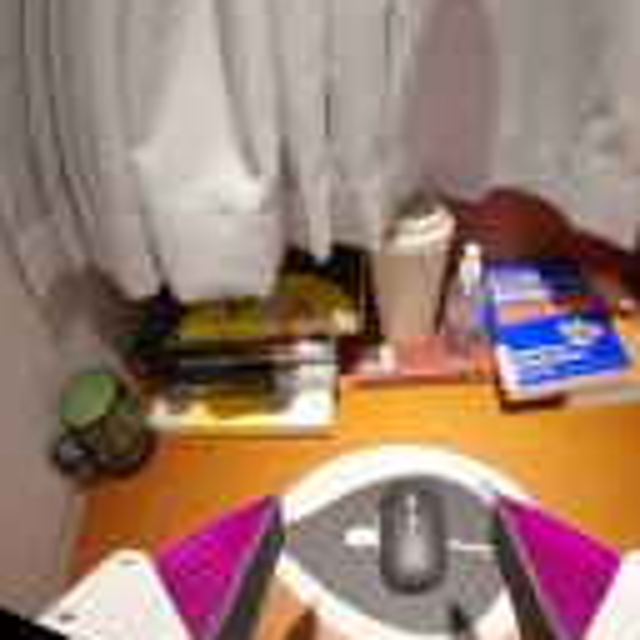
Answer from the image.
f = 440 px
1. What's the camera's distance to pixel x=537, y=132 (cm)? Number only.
40.7
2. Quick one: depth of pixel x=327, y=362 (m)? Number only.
0.457
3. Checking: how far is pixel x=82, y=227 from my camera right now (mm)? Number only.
405
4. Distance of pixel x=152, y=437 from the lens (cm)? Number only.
48.3
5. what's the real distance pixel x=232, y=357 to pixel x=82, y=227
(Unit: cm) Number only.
21.9
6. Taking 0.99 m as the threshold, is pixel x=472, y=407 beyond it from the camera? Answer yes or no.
no
